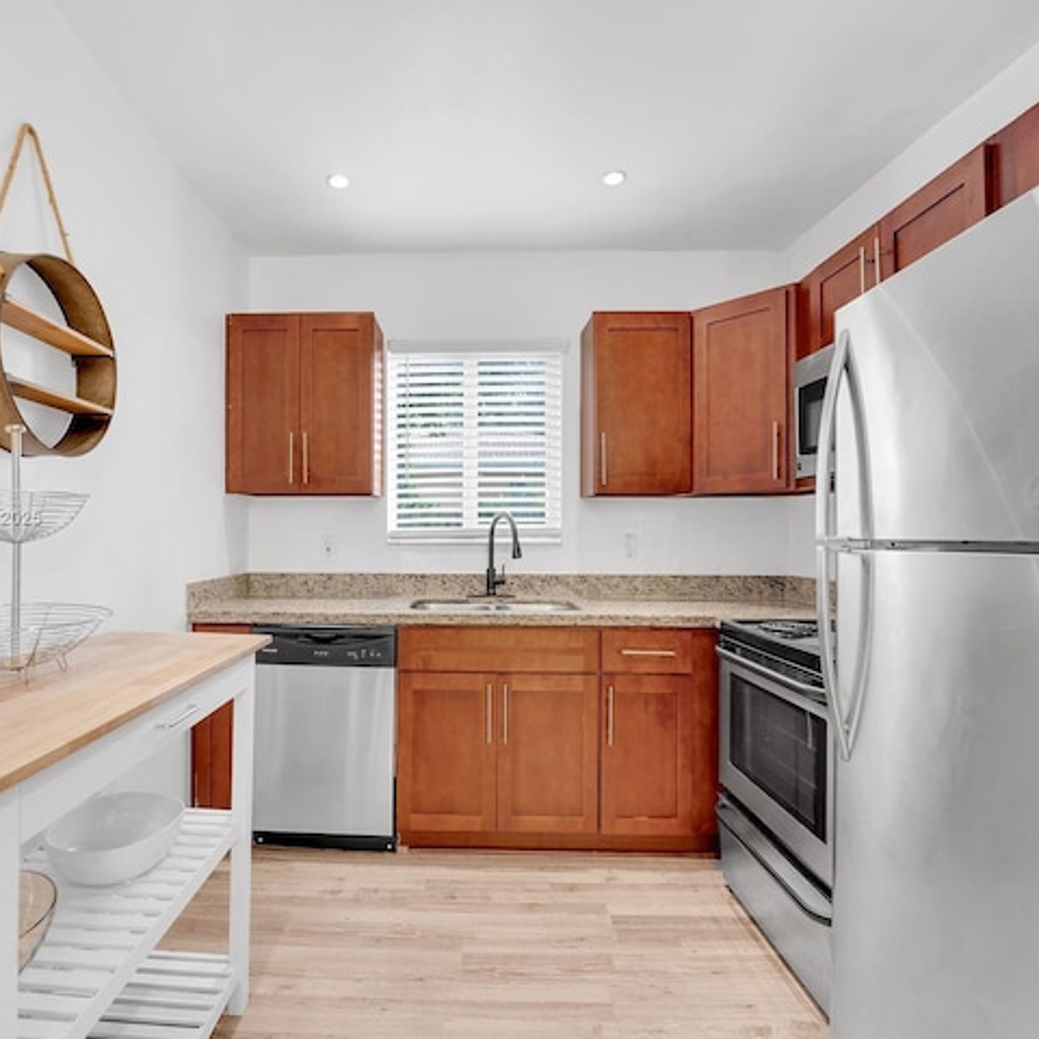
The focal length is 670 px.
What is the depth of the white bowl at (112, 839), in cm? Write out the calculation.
Endpoints: (46, 857), (183, 811)
Real span ≈ 34.3 cm
Span in pixels = √((183 − 46)² + (857 − 811)²) = 145 px
Depth = focal length × real span / span in pixels = 670 × 34.3 / 145 = 158.5 cm
